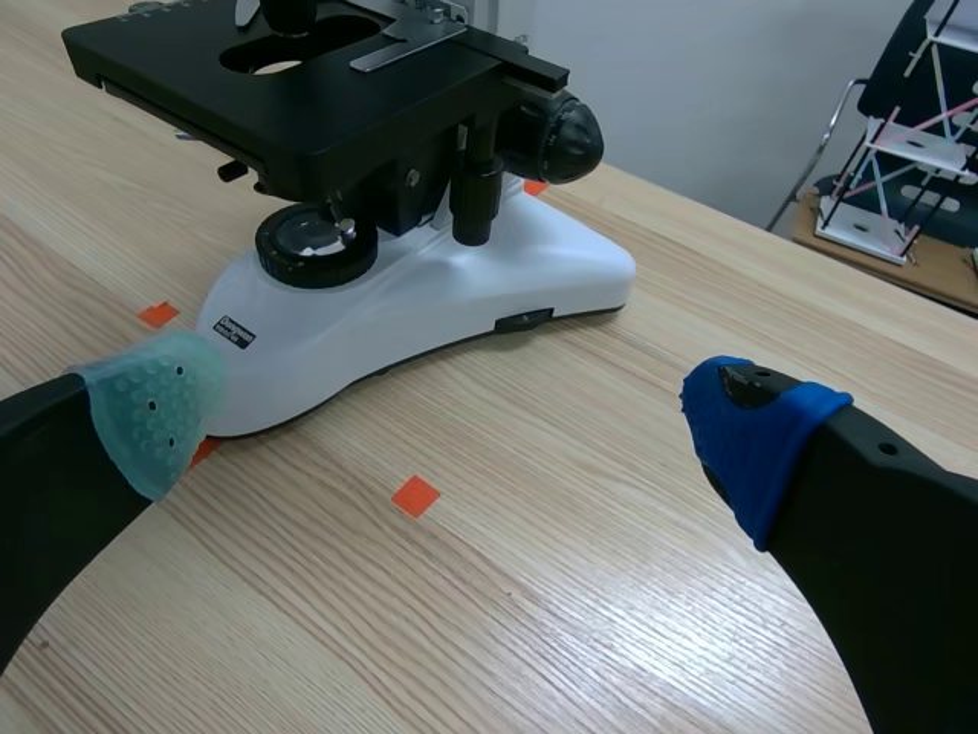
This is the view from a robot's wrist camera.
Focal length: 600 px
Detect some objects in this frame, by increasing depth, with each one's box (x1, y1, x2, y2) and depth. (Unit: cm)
- orange tape square: [393, 476, 440, 518]; 32.2 cm
- orange tape square: [138, 301, 179, 329]; 38.5 cm
- dark blue chair: [767, 0, 978, 246]; 100.7 cm

